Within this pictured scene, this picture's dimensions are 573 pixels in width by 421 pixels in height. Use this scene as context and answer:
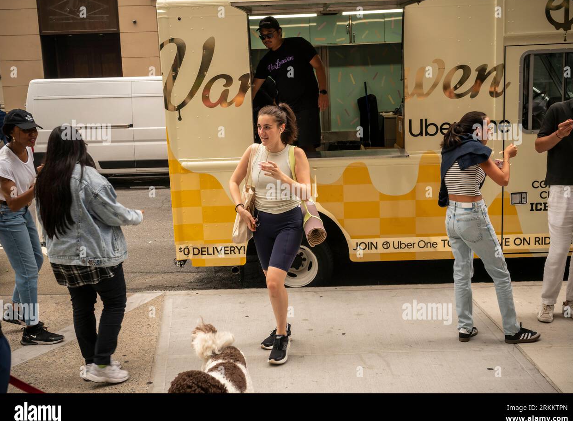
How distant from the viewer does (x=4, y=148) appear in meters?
4.62

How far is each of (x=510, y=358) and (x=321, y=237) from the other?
1.61 m

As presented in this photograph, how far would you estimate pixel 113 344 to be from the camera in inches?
159

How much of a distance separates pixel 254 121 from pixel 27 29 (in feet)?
40.6

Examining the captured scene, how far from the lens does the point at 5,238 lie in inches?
184

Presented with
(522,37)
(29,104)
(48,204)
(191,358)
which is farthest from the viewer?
(29,104)

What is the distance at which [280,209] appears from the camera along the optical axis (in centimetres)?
432

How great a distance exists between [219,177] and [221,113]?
602 millimetres

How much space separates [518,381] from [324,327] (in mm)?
1624

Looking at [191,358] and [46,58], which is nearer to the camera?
[191,358]

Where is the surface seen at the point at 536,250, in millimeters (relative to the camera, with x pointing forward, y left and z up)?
(5780, -2408, -382)

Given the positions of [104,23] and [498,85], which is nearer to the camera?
[498,85]

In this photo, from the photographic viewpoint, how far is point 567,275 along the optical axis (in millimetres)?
6310

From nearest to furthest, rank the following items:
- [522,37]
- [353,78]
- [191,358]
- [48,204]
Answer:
[48,204], [191,358], [522,37], [353,78]

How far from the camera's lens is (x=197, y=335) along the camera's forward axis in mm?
3105

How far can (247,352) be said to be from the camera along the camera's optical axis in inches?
181

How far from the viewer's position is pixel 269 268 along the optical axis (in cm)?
423

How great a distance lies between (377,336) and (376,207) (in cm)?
138

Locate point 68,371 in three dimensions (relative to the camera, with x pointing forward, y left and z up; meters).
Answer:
(4.35, 1.57, -1.16)

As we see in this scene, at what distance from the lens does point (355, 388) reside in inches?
156

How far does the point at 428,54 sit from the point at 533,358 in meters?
2.84

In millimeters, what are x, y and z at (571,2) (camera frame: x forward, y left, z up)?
(5452, -2585, 1881)
